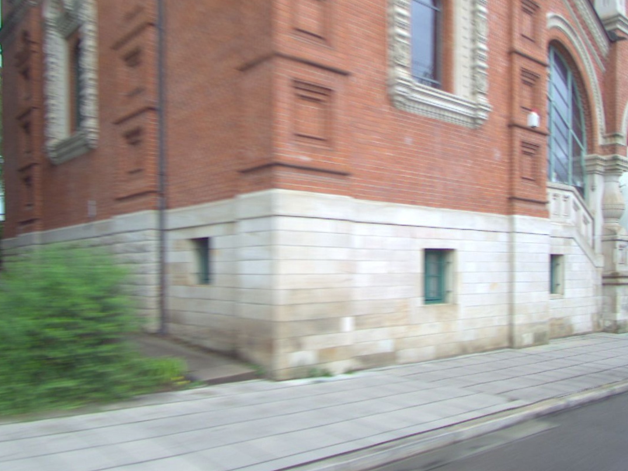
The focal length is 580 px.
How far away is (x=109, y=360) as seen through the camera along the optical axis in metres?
6.36

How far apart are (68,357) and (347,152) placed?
4.90 m

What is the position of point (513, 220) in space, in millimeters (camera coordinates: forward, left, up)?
(12297, -4009, 277)

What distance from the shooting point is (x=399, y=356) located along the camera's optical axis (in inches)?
382

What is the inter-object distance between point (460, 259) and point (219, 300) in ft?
15.4

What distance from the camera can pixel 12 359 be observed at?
562 centimetres

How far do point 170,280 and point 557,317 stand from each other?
30.1 ft

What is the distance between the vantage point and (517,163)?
1243 centimetres

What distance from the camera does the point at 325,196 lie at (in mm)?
8457

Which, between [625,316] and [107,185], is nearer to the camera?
[107,185]

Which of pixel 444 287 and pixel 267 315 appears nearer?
pixel 267 315

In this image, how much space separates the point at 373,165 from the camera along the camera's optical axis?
947 centimetres

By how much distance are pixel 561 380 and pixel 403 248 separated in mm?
3007

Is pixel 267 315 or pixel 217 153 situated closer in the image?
pixel 267 315

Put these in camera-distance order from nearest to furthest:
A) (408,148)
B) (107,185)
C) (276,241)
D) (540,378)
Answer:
(276,241)
(540,378)
(408,148)
(107,185)

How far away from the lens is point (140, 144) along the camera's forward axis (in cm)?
1072

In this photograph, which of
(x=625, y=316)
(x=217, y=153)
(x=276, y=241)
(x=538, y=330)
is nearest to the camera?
(x=276, y=241)

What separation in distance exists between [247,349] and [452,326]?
14.1 feet

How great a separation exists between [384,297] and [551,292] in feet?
19.6

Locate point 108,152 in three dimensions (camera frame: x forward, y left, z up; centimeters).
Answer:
(1184, 428, 167)

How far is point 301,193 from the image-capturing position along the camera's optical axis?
8.12m

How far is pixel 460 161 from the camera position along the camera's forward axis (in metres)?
11.2

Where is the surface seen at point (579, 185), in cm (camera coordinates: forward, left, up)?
(1514, -649, 116)
